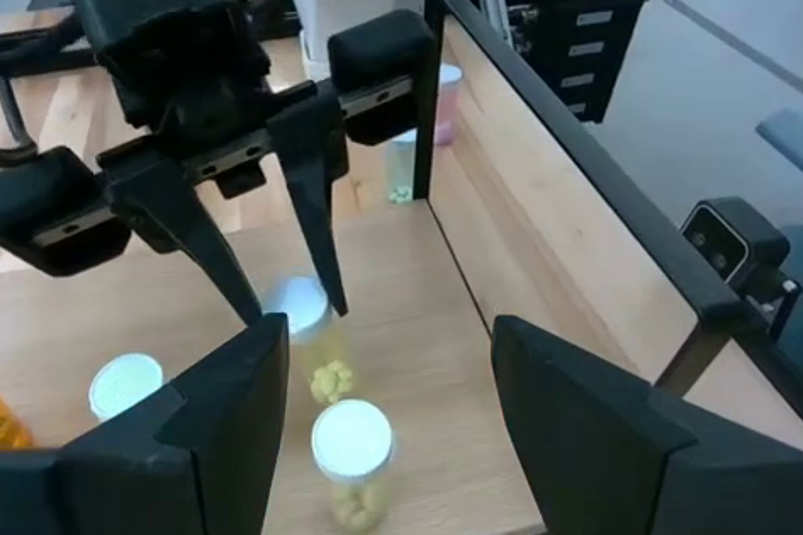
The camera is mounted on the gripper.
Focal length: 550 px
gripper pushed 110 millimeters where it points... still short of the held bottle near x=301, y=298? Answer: no
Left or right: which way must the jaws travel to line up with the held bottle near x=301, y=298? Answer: left
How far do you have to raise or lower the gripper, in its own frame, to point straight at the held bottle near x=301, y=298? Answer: 34 millimeters down
